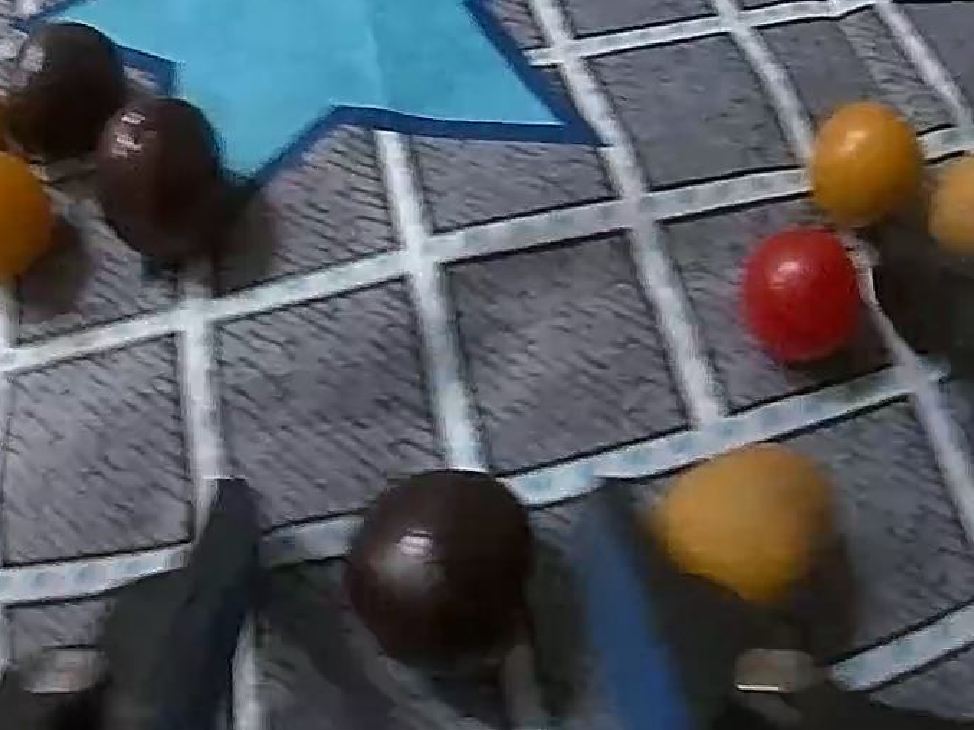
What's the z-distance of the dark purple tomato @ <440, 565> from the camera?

It's about 10.6 centimeters away.

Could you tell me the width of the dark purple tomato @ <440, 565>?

Looks like 2.4 centimeters.

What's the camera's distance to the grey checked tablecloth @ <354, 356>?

Roughly 14.3 centimeters from the viewpoint.

